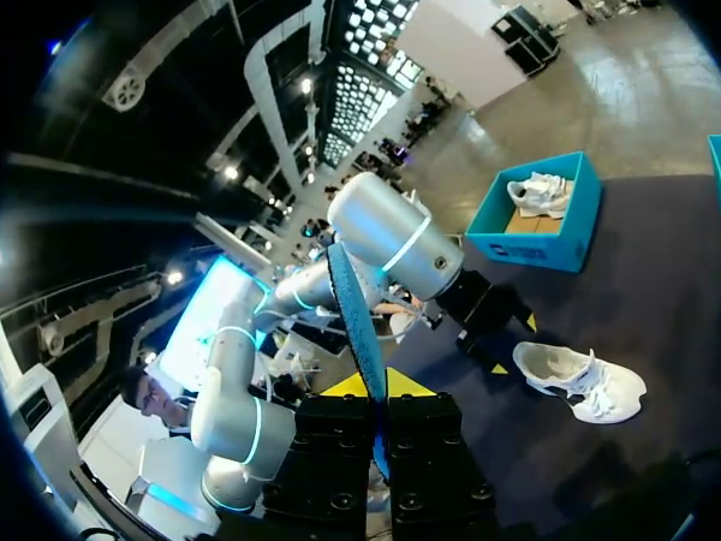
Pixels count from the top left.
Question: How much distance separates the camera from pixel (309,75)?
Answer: 5.23 m

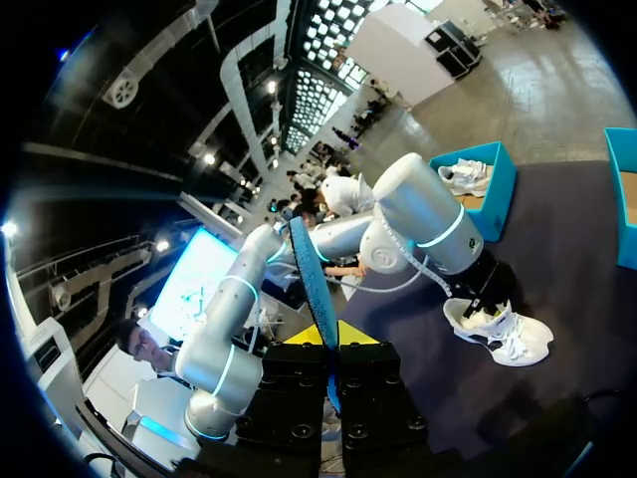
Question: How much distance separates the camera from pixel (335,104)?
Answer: 6.11 m

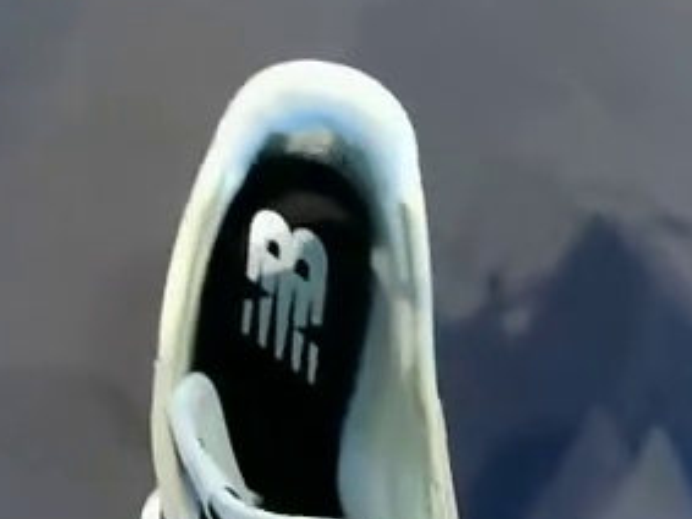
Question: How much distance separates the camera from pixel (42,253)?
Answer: 0.21 m

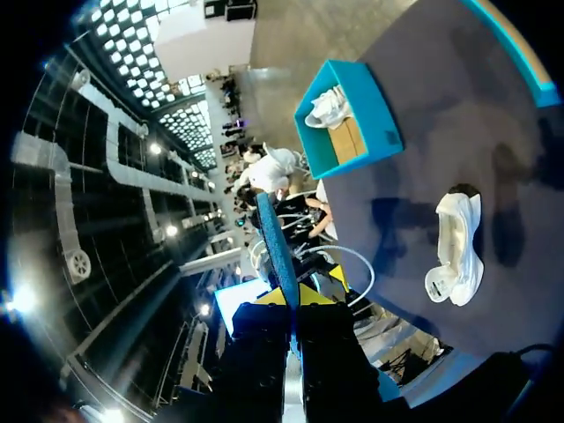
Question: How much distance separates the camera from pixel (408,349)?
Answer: 1.56 m

